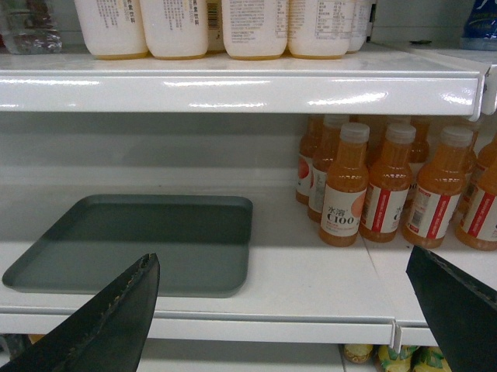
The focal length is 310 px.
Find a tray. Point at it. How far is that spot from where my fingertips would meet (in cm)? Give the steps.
Where the fingertips would meet: pixel (281, 262), depth ≈ 10.1 cm
Tray: pixel (172, 248), depth ≈ 49.8 cm
Forward = object depth - fingertip depth = 49.8 - 10.1 = 39.7 cm
Right of the fingertips ≈ -13.8 cm
Down from the fingertips ≈ 6.7 cm
Distance = sqrt(forward^2 + right^2 + down^2) = sqrt(39.7^2 + (-13.8)^2 + 6.7^2) = 42.6 cm
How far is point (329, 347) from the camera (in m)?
0.660
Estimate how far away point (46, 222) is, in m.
0.574
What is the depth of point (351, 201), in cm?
46.2
